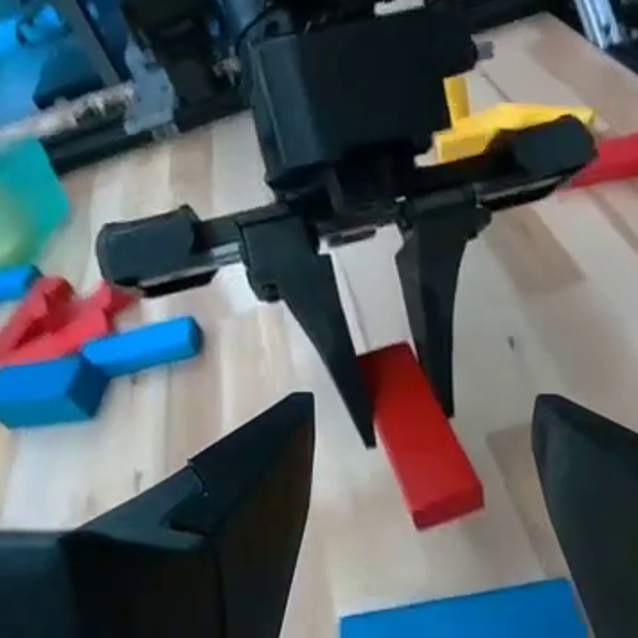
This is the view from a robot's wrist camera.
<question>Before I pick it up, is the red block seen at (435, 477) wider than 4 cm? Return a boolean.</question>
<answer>False</answer>
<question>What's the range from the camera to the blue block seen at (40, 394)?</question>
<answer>Its depth is about 33.4 cm.</answer>
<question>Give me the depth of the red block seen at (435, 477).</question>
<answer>19.0 cm, roughly.</answer>
